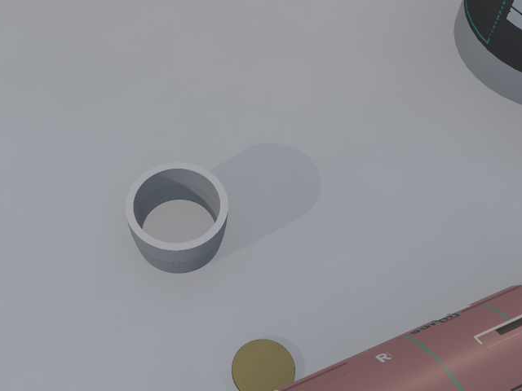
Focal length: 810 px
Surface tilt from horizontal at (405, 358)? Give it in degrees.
Approx. 37°
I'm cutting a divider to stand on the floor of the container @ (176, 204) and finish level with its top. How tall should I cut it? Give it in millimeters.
Approx. 16 mm
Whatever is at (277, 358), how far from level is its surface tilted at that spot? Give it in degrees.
Approx. 0°
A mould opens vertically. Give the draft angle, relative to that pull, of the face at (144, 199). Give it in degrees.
Approx. 5°
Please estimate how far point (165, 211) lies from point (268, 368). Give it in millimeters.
Approx. 62 mm
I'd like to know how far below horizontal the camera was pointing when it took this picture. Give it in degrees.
Approx. 58°
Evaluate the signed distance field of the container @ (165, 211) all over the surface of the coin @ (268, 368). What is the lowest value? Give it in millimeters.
Approx. 29 mm
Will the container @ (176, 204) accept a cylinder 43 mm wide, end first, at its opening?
No
